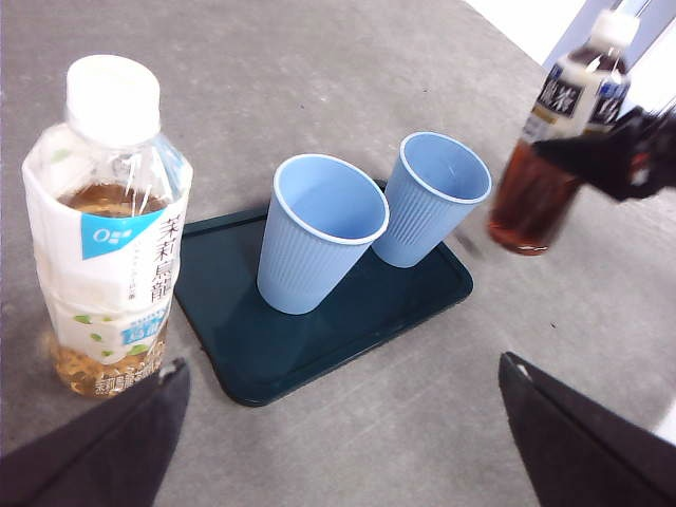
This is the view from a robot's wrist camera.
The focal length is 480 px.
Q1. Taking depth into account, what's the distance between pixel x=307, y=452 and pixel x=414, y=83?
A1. 553 mm

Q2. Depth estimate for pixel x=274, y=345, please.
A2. 363 mm

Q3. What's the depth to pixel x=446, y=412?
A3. 382 mm

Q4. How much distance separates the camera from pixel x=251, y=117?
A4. 525 mm

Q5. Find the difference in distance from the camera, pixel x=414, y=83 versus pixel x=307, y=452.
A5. 378 mm

